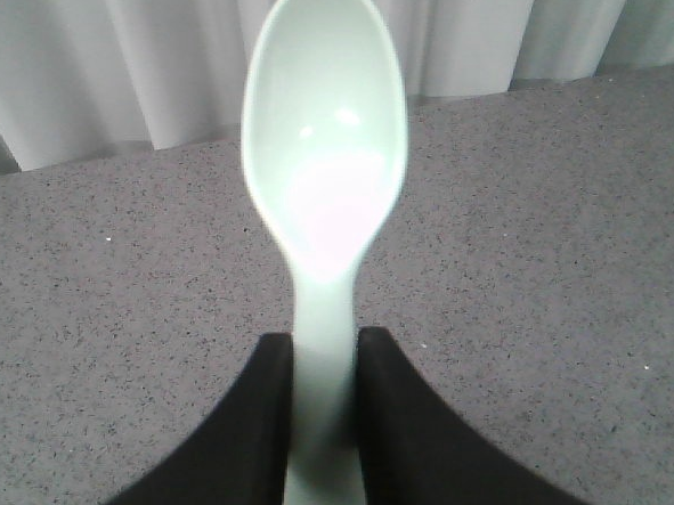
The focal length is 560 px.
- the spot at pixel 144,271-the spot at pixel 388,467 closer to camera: the spot at pixel 388,467
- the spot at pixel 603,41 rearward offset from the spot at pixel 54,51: 9.8 centimeters
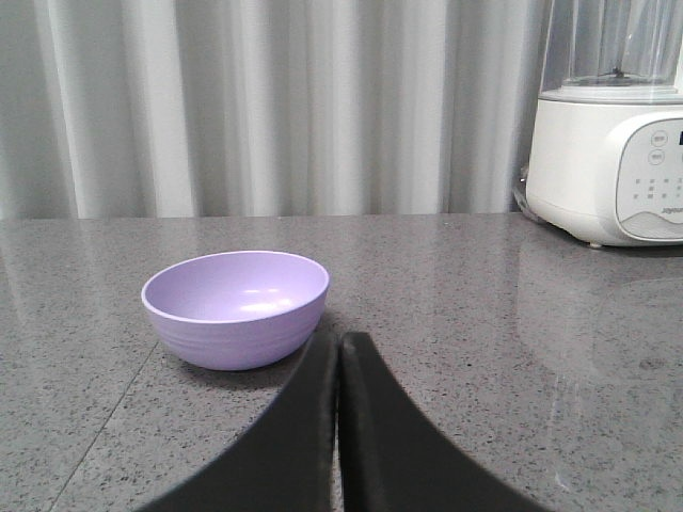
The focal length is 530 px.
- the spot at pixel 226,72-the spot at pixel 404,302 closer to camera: the spot at pixel 404,302
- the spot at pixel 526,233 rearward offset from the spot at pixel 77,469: 40.1 centimeters
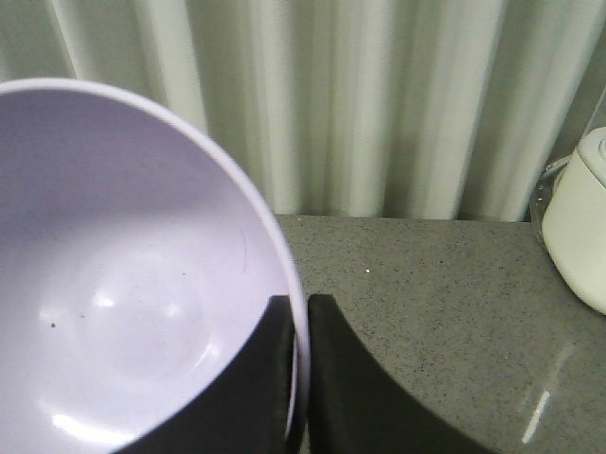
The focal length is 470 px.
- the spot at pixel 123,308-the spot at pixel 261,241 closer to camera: the spot at pixel 261,241
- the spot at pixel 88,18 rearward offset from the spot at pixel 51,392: 44.0 centimeters
